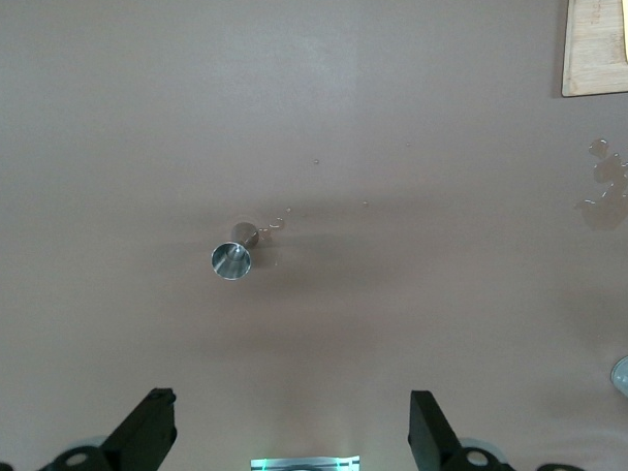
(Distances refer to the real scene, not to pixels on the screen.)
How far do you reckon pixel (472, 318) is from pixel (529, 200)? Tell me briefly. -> approx 201mm
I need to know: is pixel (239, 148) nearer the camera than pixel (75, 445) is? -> yes
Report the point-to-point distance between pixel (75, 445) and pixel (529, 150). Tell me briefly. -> Roughly 885mm in a straight line.
